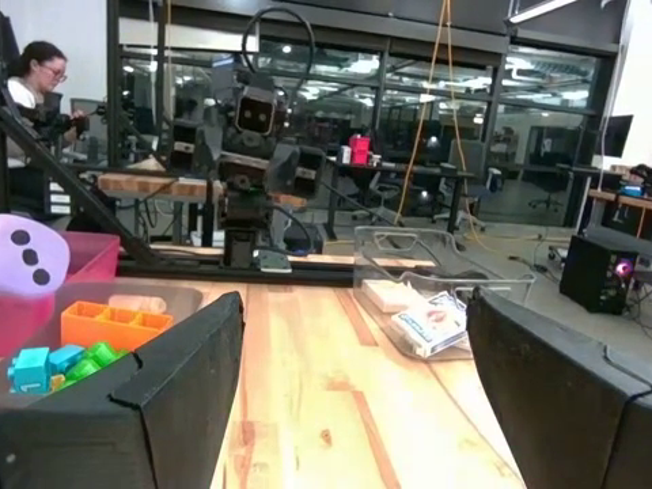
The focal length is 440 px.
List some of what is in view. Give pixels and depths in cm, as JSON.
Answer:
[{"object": "purple die", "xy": [6, 258], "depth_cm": 41.7}]

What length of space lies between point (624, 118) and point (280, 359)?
413.4 cm

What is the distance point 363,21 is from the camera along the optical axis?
423.0cm

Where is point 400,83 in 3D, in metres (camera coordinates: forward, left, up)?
(4.416, -0.736, 1.600)

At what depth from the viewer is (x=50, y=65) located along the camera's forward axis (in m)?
2.11

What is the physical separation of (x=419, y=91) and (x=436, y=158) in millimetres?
698

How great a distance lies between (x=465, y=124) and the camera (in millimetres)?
4646

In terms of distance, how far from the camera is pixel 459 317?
549 mm

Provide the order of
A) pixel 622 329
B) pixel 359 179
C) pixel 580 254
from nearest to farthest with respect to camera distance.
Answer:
pixel 622 329, pixel 580 254, pixel 359 179

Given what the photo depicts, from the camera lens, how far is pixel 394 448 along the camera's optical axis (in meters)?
0.38

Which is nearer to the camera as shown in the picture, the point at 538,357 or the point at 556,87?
the point at 538,357

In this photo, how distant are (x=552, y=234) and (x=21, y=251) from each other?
533.8cm

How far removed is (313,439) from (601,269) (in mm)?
3299

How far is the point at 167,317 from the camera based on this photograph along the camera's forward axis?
1.429 feet

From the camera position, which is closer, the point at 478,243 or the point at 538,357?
the point at 538,357

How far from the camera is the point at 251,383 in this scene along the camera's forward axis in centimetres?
44.8

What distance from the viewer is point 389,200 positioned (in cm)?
457.6

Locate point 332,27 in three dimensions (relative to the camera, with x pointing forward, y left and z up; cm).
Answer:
(423.7, -5.8, 207.4)
